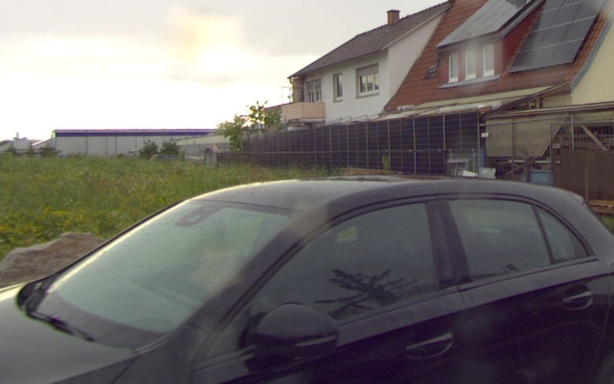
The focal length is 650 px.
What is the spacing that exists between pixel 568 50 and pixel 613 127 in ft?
18.2

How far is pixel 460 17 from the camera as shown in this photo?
1121 inches

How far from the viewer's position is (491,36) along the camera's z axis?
74.0 feet

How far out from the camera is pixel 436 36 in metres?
29.6

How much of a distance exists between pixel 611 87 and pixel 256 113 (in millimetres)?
27875

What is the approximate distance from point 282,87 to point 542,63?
2112 cm

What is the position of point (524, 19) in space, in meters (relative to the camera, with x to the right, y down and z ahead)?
(7.88, -6.00, 22.46)

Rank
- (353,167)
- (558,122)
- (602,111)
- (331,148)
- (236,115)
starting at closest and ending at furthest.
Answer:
(602,111) → (558,122) → (353,167) → (331,148) → (236,115)

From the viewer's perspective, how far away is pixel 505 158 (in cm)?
1702

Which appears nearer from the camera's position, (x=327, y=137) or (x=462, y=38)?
(x=462, y=38)

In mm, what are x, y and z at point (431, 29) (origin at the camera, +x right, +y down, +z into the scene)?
(5946, -7396, 29895)

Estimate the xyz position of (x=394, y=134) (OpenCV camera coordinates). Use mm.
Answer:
(3046, -1908, 22036)

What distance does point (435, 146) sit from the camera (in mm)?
19591

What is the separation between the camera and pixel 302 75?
3967 cm

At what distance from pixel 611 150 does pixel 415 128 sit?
8027 mm

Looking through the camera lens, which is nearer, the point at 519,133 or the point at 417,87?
the point at 519,133

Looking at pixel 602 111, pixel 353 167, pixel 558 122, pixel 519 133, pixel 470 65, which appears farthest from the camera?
pixel 470 65

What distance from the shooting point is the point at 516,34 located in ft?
73.3

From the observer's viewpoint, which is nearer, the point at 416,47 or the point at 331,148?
the point at 331,148

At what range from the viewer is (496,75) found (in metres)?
22.5

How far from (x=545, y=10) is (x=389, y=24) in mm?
15098

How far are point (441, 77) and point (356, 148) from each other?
4.93 metres

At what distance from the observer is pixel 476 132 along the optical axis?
1763cm
